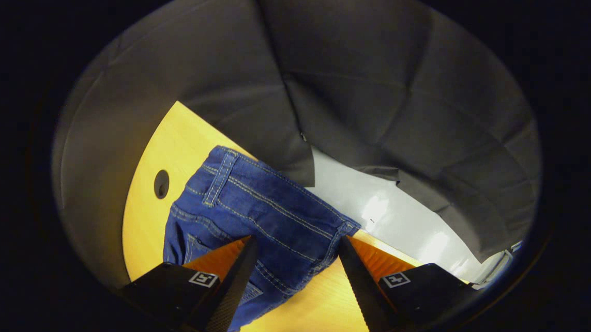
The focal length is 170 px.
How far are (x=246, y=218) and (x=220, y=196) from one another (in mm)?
40

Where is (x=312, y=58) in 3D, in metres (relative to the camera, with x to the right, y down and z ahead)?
(0.038, -0.271, 0.294)

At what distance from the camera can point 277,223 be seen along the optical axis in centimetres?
15.4

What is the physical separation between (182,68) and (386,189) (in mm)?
943

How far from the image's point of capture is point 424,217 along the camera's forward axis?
65.8 centimetres

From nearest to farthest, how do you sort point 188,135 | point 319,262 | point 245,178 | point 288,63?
point 319,262, point 245,178, point 188,135, point 288,63

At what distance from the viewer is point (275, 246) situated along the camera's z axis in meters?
0.146

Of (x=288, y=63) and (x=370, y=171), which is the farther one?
(x=370, y=171)

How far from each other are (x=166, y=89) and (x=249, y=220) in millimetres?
336

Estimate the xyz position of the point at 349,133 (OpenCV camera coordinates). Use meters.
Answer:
(0.184, -0.124, 0.531)

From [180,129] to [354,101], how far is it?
40.8 centimetres

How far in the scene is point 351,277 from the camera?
9.4 centimetres

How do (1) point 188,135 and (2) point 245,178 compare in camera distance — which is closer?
(2) point 245,178

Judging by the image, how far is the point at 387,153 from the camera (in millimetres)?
533

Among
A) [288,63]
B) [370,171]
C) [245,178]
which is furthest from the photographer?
[370,171]

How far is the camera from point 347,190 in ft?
2.623

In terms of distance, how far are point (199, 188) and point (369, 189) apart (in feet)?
2.576

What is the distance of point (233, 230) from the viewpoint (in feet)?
0.506

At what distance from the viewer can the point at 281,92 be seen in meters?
0.422

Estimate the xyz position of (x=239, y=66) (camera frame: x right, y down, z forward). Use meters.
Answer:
(-0.123, -0.256, 0.294)

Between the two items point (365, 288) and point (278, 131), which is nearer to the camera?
point (365, 288)

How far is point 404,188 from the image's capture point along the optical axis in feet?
2.233

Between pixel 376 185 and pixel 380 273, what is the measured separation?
79.3 centimetres
